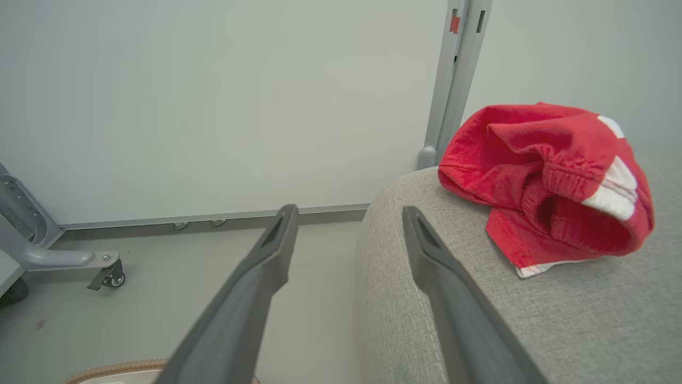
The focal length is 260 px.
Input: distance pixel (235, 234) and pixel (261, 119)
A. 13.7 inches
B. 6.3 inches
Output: A
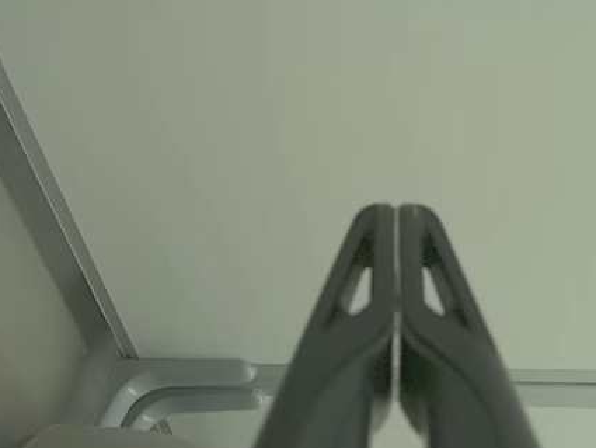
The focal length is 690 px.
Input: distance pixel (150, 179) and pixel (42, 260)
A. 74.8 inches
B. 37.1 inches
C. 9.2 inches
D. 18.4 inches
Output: C
